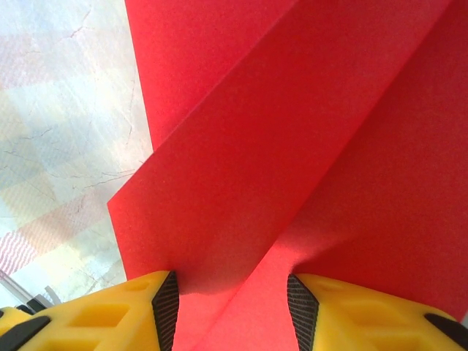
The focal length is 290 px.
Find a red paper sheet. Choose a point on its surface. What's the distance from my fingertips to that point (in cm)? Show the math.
Where the fingertips would meet: at (235, 284), depth ≈ 9.3 cm
Red paper sheet: at (205, 208), depth ≈ 7.7 cm
Ahead = object depth - fingertip depth = 7.7 - 9.3 = -1.6 cm
Right of the fingertips ≈ -0.8 cm
Down from the fingertips ≈ -2.7 cm
Straight-line distance = sqrt(ahead^2 + right^2 + down^2) = sqrt((-1.6)^2 + (-0.8)^2 + (-2.7)^2) = 3.2 cm
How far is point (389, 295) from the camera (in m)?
0.070
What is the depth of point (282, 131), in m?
0.063
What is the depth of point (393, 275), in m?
0.068
